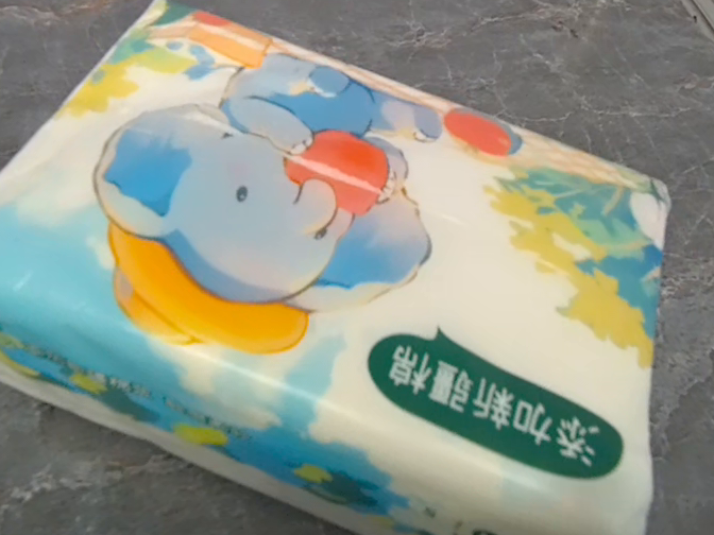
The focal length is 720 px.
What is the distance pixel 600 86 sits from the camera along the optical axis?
10.86 inches

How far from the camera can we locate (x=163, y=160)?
0.15 meters

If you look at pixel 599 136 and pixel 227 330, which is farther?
pixel 599 136

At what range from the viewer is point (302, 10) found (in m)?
0.28

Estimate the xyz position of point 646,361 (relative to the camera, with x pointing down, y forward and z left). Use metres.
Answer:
(0.016, 0.139, -0.056)

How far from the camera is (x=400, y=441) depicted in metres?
0.13

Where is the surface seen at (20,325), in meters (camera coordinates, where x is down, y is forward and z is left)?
(0.010, 0.138, 0.063)

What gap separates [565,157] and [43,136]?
0.379 ft

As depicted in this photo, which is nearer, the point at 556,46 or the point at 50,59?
the point at 50,59

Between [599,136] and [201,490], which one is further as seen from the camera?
[599,136]

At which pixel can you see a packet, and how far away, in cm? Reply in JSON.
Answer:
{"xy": [308, 296], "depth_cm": 13.4}

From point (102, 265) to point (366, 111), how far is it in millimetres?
64

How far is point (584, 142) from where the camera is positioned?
0.26 m

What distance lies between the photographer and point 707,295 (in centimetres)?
22.3

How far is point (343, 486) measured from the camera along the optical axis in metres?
0.14

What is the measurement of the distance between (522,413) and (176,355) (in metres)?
0.06

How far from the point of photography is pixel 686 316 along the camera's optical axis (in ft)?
0.71
